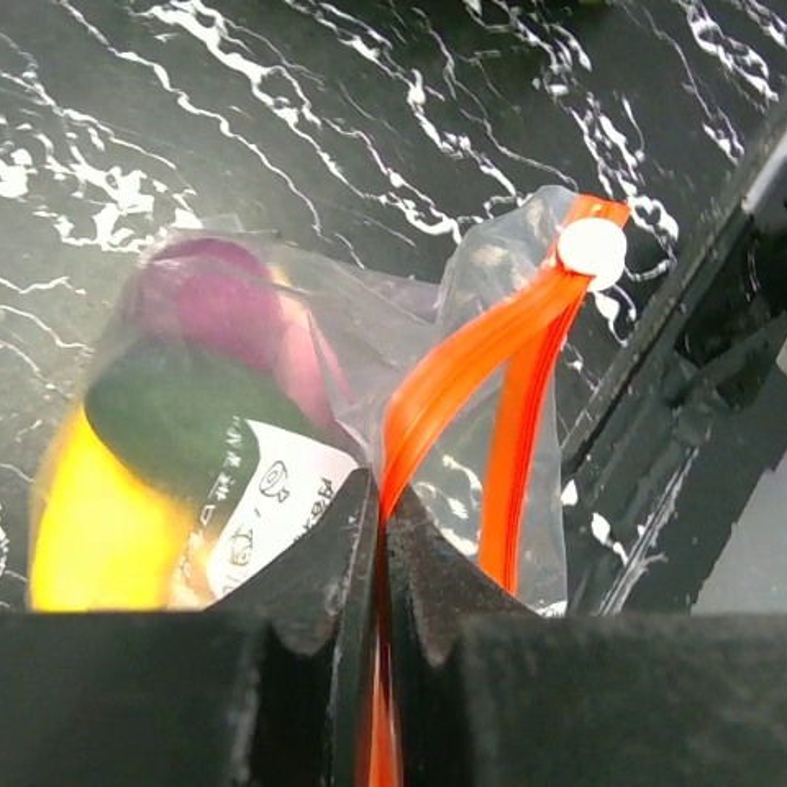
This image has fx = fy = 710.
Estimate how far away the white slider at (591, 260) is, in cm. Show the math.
True size ≈ 1.6 cm
Endpoints: (591, 218), (591, 289)
Size in pixels = 289 − 218 = 71 px
Depth = focal length × true size ÷ size in pixels = 710 × 1.6 ÷ 71 = 16.0 cm
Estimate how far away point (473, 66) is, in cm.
43.2
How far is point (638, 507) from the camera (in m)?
0.439
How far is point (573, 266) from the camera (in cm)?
16.2
